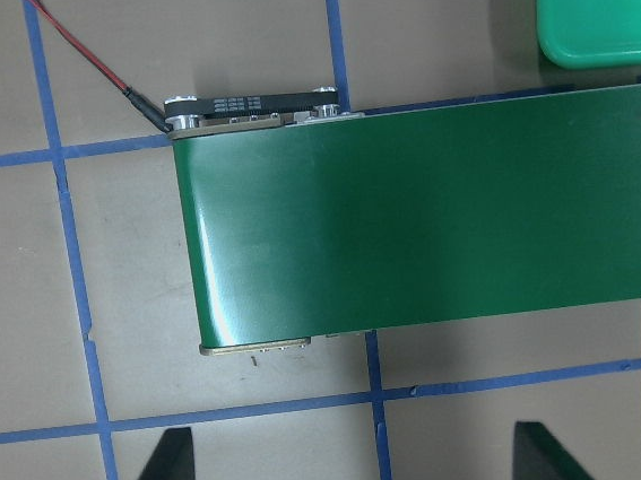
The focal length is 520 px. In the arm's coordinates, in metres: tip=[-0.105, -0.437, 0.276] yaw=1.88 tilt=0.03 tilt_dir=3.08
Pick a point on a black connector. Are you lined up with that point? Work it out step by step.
Black connector: pixel (150, 111)
Where the gripper would land: (325, 304)
Offset right in the picture ≈ -0.135 m
Offset up in the picture ≈ 0.148 m
Picture right, in the arm's axes = (cos(yaw), sin(yaw)) = (cos(1.88), sin(1.88)) = (-0.304, 0.953)
Picture up, in the arm's axes = (-sin(yaw), cos(yaw)) = (-0.953, -0.304)
Move = offset right × picture right + offset up × picture up = -0.135 × (-0.304, 0.953) + 0.148 × (-0.953, -0.304) = (-0.100, -0.174) m
Target = tip + move = (-0.105, -0.437) + (-0.100, -0.174) = (-0.205, -0.611) m
Length of the move = √((-0.100)² + (-0.174)²) = 0.201 m
Lined up (within 0.02 m)? 0.201 ≥ 0.02, so no
